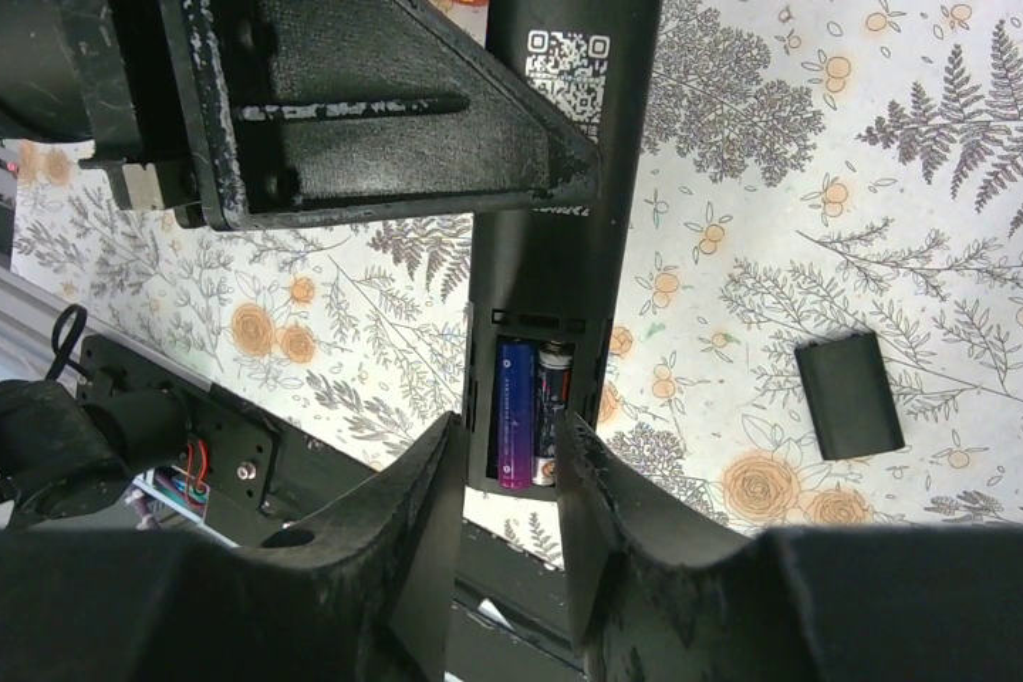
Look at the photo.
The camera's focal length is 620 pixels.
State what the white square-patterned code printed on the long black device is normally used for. Scanning to open a link or read information
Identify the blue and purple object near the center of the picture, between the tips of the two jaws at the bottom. It is a cylindrical battery sitting in an open battery compartment.
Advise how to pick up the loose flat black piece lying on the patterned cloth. Grip it gently by its opposite side edges so it doesn't slip or bend.
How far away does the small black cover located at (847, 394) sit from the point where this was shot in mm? 316
